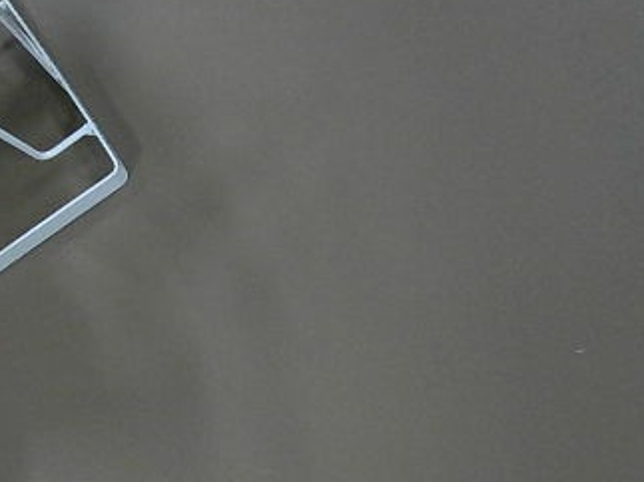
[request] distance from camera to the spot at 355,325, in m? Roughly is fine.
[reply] 0.39
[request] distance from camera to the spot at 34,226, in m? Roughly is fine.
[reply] 0.40
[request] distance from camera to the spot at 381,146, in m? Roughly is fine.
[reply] 0.40
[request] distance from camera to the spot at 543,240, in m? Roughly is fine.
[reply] 0.39
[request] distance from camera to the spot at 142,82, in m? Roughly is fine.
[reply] 0.42
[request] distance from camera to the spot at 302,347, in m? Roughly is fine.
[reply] 0.39
